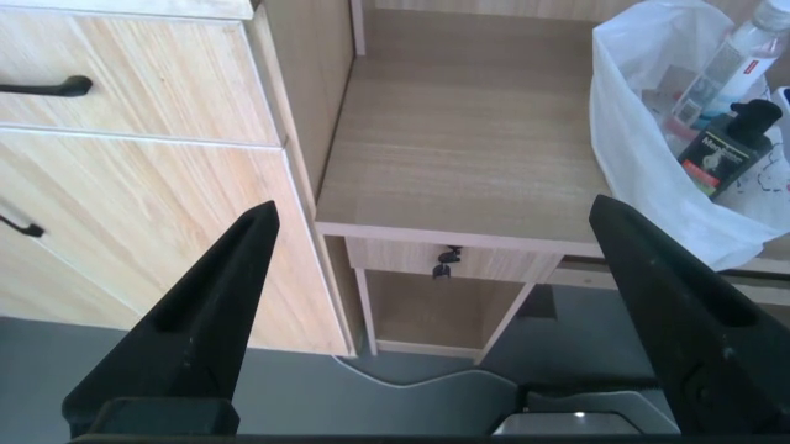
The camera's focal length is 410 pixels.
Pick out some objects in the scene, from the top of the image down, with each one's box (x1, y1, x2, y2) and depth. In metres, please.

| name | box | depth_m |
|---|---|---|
| white plastic bag | [590, 0, 790, 270] | 0.559 |
| clear plastic bottle | [664, 0, 790, 139] | 0.428 |
| light wooden cabinet | [0, 0, 362, 355] | 0.401 |
| light wooden cabinet | [316, 0, 790, 361] | 0.520 |

